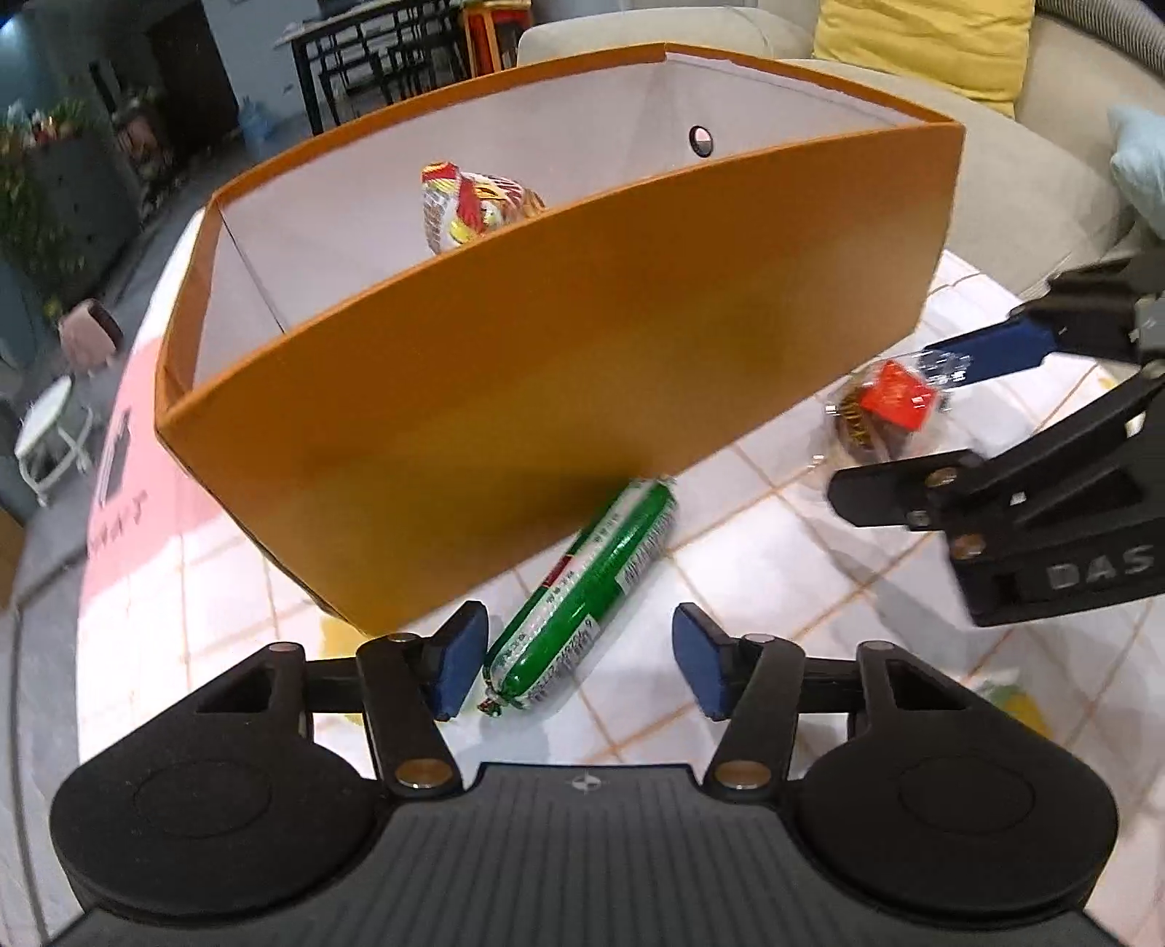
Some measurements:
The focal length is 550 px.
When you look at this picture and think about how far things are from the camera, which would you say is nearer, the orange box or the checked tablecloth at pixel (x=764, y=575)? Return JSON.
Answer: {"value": "orange box"}
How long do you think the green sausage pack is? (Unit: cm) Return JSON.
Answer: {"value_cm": 9.2}
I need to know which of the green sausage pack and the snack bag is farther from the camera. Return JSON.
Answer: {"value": "snack bag"}
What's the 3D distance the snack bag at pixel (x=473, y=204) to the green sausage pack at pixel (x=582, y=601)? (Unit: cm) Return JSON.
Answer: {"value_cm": 14.6}
